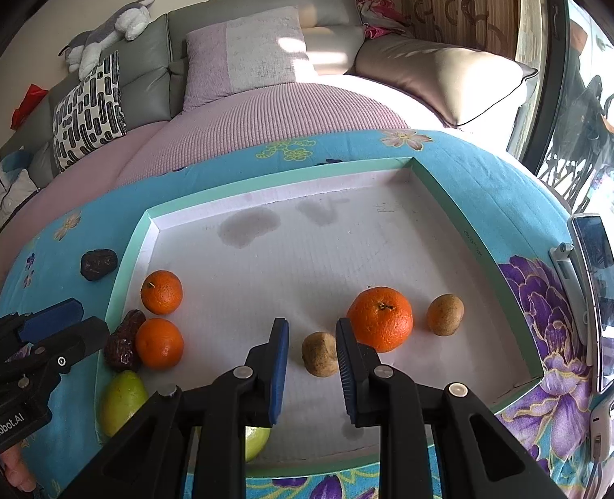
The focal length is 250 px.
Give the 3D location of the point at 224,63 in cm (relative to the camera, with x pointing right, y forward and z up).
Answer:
(-23.8, 54.3, 54.2)

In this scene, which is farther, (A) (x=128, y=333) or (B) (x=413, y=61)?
(B) (x=413, y=61)

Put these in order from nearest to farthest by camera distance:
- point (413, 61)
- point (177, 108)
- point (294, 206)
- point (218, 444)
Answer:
1. point (218, 444)
2. point (294, 206)
3. point (413, 61)
4. point (177, 108)

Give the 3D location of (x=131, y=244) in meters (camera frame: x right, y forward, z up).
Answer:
(-0.169, 0.197, 0.007)

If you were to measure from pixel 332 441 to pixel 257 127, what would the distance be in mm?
444

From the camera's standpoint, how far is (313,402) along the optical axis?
126mm

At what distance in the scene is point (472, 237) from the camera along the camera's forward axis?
16.2 centimetres

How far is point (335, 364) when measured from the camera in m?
0.125

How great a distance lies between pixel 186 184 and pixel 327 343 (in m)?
0.278

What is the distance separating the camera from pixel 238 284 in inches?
7.31

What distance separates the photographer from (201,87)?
56.5 cm

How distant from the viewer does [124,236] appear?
9.93 inches

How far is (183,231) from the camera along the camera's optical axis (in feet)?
0.775

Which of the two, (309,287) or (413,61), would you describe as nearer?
(309,287)

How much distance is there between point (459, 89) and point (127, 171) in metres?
0.707

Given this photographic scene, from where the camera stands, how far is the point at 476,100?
342 millimetres

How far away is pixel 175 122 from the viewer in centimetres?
54.2

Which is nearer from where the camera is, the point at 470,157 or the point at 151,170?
the point at 470,157

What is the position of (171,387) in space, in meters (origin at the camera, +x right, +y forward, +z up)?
(-0.045, 0.063, -0.044)

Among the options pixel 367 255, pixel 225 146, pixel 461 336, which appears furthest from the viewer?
pixel 225 146

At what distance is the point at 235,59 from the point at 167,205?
0.597 meters

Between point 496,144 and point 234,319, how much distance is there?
0.622 m

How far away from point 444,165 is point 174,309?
330 millimetres
